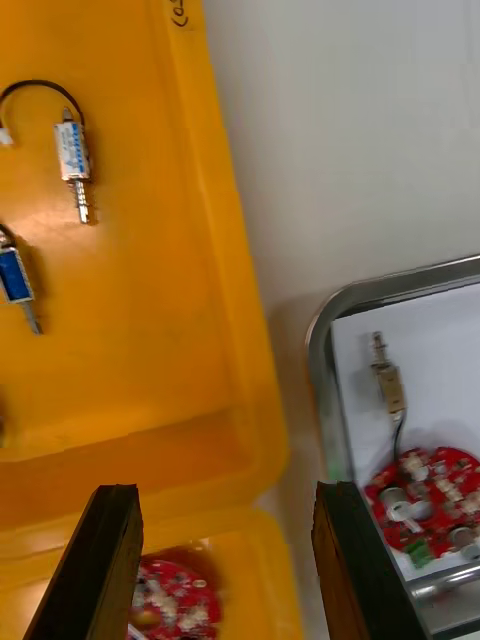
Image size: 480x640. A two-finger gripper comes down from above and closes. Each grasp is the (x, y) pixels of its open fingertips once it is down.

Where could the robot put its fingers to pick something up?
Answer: [[48, 179], [113, 173]]

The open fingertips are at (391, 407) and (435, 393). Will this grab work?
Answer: No

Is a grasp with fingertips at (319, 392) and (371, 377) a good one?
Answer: No

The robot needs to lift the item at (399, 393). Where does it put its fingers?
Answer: [[355, 379], [406, 366]]

